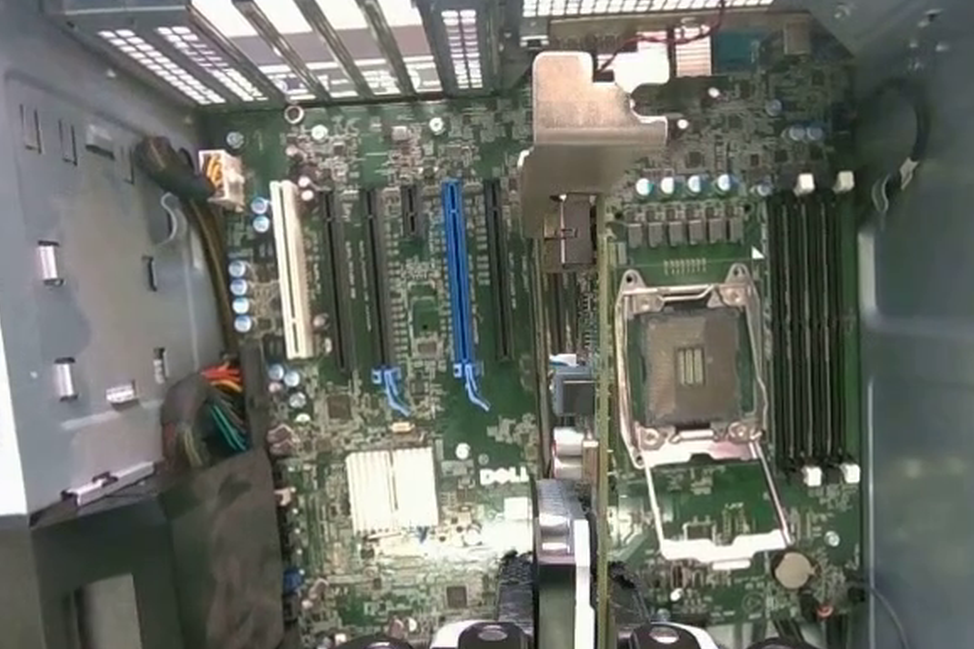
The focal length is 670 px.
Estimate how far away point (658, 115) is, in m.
0.333
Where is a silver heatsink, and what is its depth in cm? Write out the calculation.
Position in the image: (393, 489)
Edges: (350, 493), (435, 485)
Apparent span = √((435 − 350)² + (493 − 485)²) = 85 px
Actual span ≈ 4.4 cm
Distance = focal length × actual span / apparent span = 670 × 4.4 / 85 = 34.7 cm
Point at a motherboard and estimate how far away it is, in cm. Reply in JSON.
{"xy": [420, 391], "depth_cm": 34.1}
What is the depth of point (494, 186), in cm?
32.9
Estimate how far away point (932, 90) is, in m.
0.275
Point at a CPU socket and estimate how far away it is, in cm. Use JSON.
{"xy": [688, 364], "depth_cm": 34.5}
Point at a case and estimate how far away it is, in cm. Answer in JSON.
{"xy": [957, 221], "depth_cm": 26.7}
